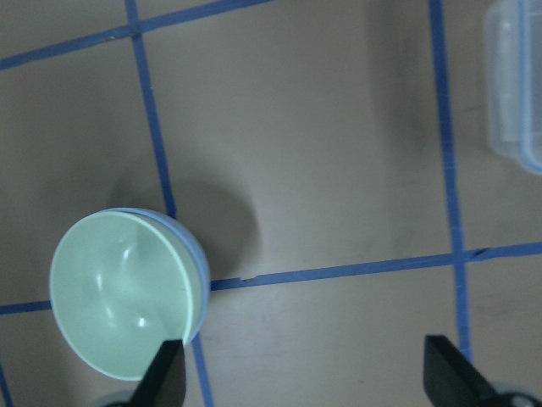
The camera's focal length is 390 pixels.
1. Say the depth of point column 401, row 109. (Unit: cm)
31.4 cm
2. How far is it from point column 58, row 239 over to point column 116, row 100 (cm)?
15.0 cm
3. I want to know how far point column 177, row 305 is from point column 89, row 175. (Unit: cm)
14.6 cm
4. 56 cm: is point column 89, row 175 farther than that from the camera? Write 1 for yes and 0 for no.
0
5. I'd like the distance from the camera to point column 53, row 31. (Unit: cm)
34.8 cm
